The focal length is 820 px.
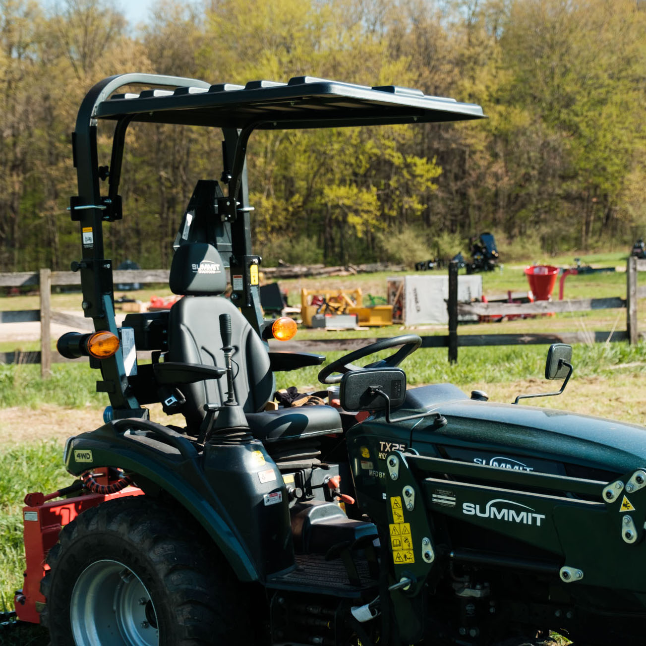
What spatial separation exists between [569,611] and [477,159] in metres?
40.9

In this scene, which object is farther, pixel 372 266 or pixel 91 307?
pixel 372 266

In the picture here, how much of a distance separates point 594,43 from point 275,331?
42.6m

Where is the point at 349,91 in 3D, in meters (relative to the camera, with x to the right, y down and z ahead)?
(0.09, -0.78, 2.77)

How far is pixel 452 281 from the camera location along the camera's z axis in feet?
35.1

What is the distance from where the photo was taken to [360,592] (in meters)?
2.76

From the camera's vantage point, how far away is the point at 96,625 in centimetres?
316

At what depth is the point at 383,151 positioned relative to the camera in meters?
38.3

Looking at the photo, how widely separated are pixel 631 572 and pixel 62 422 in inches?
264

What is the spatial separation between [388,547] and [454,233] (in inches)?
1542

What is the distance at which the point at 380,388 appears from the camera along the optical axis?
8.57ft

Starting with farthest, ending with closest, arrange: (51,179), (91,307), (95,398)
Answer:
1. (51,179)
2. (95,398)
3. (91,307)

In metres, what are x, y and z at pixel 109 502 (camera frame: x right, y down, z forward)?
(-0.82, 0.69, 3.17)

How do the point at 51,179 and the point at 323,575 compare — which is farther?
the point at 51,179

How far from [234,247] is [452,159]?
4098 cm

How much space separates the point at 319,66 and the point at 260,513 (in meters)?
35.4

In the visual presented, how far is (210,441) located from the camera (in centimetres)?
298

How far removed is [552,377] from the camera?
9.93 feet

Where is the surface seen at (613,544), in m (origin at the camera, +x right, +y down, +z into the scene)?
(0.79, 0.60, 2.24)

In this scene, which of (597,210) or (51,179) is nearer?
(51,179)

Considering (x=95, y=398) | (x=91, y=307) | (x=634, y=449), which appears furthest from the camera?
(x=95, y=398)

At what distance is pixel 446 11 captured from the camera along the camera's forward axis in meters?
44.9

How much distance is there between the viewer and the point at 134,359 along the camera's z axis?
3.57 meters
